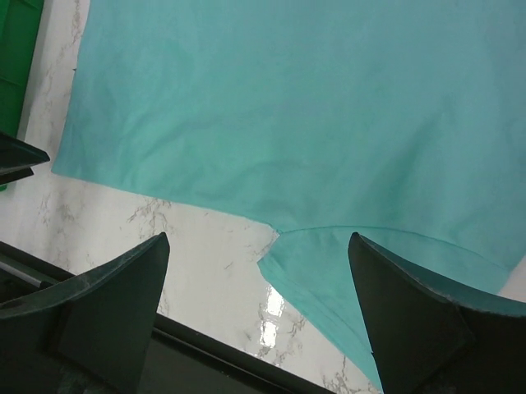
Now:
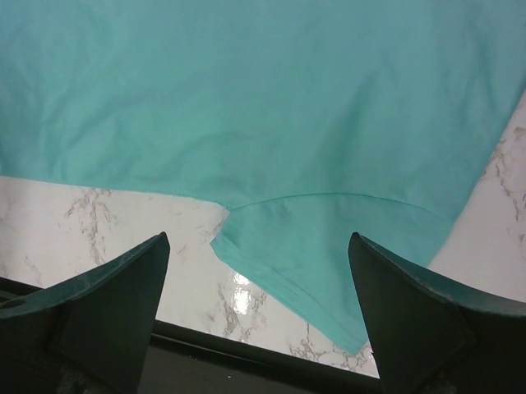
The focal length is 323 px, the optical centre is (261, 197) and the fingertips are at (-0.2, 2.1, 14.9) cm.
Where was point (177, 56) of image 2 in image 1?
[247, 89]
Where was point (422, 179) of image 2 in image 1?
[477, 223]
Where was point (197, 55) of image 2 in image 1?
[265, 90]
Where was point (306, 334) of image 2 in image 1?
[342, 367]
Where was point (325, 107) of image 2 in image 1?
[383, 144]
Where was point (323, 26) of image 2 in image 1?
[387, 71]
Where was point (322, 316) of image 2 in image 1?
[360, 351]
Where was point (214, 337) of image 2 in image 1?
[245, 355]
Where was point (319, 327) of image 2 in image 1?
[356, 362]
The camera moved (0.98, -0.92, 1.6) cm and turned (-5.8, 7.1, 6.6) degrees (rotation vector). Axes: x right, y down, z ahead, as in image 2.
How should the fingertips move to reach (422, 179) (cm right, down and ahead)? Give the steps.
In image 1: (477, 223)
Lens distortion: small
With the camera's turn undone = (477, 223) rotated by (5.8, -7.1, -6.6) degrees = (423, 169)
Shift in y = 169 - 179 = -10 px
Pixels from centre = 169 - 197 = -28 px
Depth = (focal length * move down - pixels from centre * move ahead) / shift = (323 * (-0.92) - (-28) * 1.6) / (-10) = (-297.16 - (-44.8)) / (-10) = -252.36 / (-10) = 25.2 cm
Right of the camera ~ 12.7 cm
Down from the camera ~ -1.5 cm
From the fingertips = (right, down, depth) - fingertips = (12.7, -1.5, 25.2) - (-0.2, 2.1, 14.9) = (12.9, -3.6, 10.3) cm
Between the fingers? no
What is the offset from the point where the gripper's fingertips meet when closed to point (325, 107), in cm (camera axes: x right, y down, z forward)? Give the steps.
In image 1: (383, 144)
Lens distortion: small
With the camera's turn undone = (383, 144) rotated by (5.8, -7.1, -6.6) degrees = (333, 101)
Shift in x = 333 - 325 = 8 px, too small to triangulate
Estimated depth ~ 27.0 cm
Right of the camera = (x - centre x) * depth / focal length = (325 - 261) * 27.0 / 323 = 5.3 cm
Down from the camera = (y - centre y) * depth / focal length = (107 - 197) * 27.0 / 323 = -7.5 cm
From the fingertips = (right, down, depth) - fingertips = (5.3, -7.5, 27.0) - (-0.2, 2.1, 14.9) = (5.5, -9.6, 12.1) cm
Between the fingers? no
